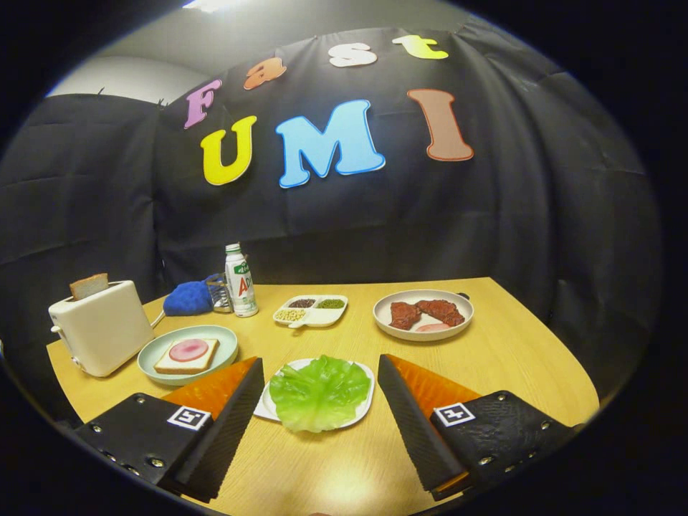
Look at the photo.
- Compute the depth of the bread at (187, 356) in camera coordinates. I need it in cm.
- 27.4 cm
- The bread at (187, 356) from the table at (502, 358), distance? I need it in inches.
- 19.4 in
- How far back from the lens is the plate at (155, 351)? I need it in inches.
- 11.3 in
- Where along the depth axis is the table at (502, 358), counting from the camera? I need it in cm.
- 24.9 cm
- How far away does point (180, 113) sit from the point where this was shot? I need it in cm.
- 78.2 cm
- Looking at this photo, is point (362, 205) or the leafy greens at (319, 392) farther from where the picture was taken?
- Point (362, 205)
